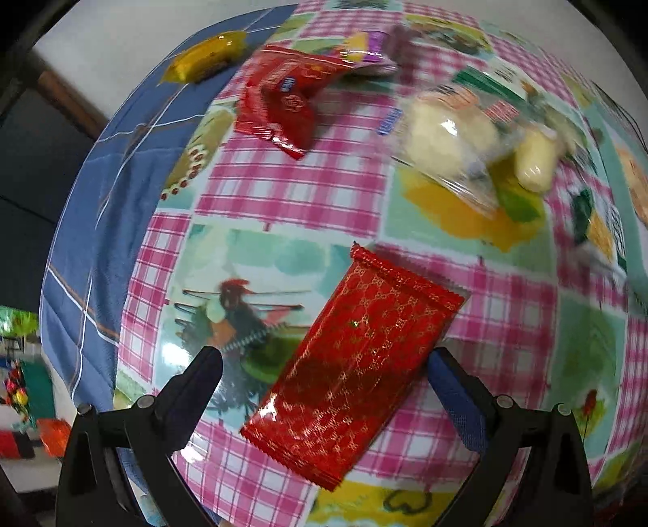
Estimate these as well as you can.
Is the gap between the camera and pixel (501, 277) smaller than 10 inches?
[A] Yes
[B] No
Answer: [A] Yes
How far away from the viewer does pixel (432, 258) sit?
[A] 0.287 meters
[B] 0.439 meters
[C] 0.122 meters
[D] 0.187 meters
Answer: [C] 0.122 meters
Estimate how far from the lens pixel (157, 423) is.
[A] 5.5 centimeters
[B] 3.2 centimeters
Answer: [A] 5.5 centimeters
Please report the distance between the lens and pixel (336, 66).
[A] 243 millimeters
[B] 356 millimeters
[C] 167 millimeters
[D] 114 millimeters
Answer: [D] 114 millimeters
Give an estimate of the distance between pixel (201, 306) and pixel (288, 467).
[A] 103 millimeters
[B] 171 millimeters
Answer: [A] 103 millimeters
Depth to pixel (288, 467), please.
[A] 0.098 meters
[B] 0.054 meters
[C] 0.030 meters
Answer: [A] 0.098 meters
